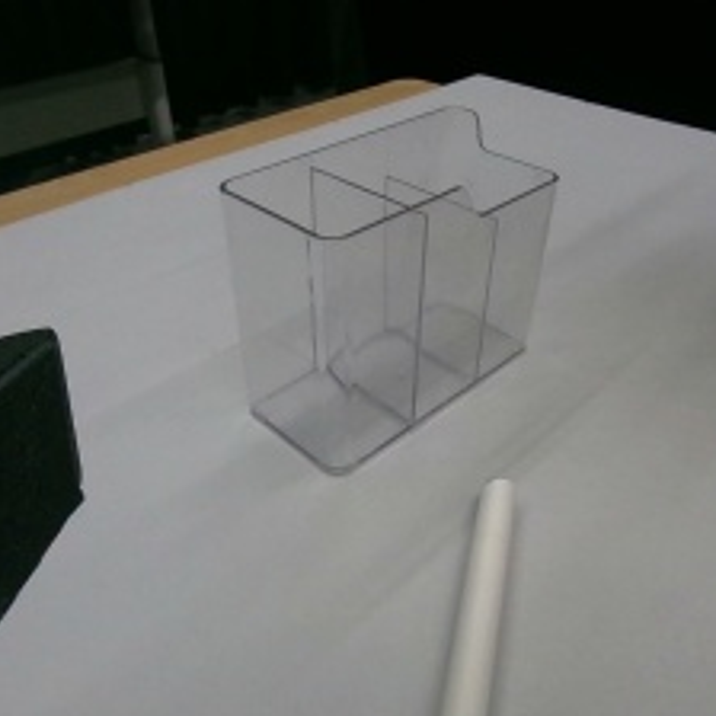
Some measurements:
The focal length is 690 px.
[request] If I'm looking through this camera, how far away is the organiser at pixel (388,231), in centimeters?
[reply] 21.9 cm or so.
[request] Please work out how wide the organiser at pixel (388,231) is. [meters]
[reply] Approximately 0.134 m.
